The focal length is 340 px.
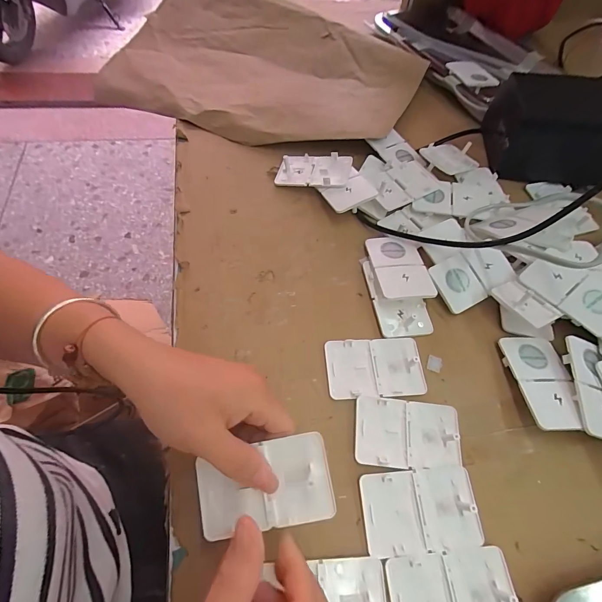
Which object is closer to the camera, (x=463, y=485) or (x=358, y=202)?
(x=463, y=485)

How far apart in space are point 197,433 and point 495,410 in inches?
9.93

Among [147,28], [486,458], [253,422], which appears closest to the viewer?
[253,422]

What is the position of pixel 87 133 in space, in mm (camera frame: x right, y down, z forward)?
(-1030, -808, 1640)

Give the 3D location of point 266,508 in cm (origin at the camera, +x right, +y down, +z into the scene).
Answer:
(-2.2, 13.3, 21.8)

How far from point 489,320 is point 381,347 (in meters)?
0.120

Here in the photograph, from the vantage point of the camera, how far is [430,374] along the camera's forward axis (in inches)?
12.16

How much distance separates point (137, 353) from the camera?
0.214 m

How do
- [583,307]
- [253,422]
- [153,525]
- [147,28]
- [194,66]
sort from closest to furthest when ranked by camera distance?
1. [253,422]
2. [583,307]
3. [153,525]
4. [194,66]
5. [147,28]

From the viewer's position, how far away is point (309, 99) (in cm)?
46.9

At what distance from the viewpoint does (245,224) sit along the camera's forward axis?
37.6 centimetres

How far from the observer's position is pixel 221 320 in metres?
0.317

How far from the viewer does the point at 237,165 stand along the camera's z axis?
1.389 feet

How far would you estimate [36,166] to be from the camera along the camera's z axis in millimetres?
1488

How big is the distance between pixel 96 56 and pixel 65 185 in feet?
3.940

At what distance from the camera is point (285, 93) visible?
1.541ft

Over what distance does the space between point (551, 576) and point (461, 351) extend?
0.172 m

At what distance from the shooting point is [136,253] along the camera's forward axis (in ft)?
4.246

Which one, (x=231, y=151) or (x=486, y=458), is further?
(x=231, y=151)

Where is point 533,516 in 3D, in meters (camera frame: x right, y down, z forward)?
(0.179, 0.166, 0.262)

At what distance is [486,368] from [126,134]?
184.8cm

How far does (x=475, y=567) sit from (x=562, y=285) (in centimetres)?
25.7

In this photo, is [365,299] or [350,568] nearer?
[350,568]
